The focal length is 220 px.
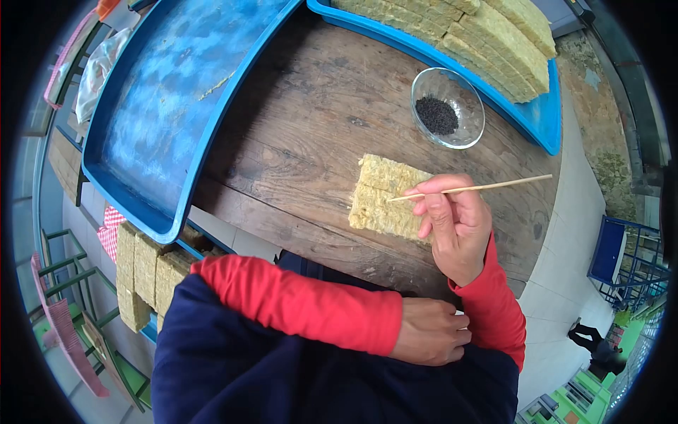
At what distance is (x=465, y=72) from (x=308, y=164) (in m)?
0.21

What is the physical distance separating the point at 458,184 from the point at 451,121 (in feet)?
0.38

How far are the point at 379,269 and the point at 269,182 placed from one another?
0.15 m

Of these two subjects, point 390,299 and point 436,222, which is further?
point 390,299

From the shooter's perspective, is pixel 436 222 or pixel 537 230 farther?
pixel 537 230

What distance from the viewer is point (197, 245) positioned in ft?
1.38

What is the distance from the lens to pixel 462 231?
0.17m

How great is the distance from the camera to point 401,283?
0.24m

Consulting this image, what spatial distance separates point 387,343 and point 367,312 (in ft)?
0.12

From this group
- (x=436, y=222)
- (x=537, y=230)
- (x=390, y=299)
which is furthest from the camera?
(x=537, y=230)

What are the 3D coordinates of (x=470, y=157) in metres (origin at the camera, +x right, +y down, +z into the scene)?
(0.160, -0.073, 0.236)

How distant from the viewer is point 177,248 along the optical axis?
363 mm

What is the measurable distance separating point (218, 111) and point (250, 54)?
65mm

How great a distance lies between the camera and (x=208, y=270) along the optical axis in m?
0.19

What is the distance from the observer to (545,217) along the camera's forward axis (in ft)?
0.85

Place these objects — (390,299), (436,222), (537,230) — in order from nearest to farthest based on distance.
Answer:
1. (436,222)
2. (390,299)
3. (537,230)

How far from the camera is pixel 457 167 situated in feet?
0.78

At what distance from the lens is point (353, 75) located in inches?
8.41

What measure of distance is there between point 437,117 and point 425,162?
5.8 cm

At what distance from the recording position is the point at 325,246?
23.2cm

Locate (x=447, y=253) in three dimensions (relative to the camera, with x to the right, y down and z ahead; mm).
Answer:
(88, 33, 170)

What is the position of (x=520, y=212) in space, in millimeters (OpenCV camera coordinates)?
(270, -4, 252)
